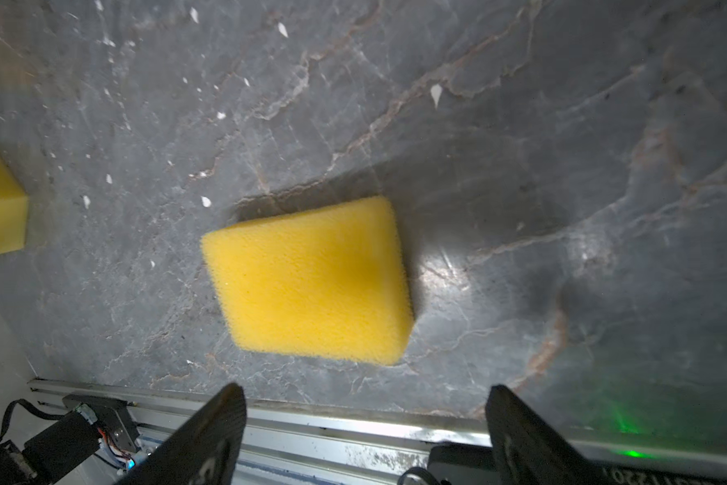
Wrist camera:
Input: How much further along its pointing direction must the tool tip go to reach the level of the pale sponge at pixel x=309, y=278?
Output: Approximately 1.9in
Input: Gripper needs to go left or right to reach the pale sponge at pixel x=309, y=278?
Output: Left
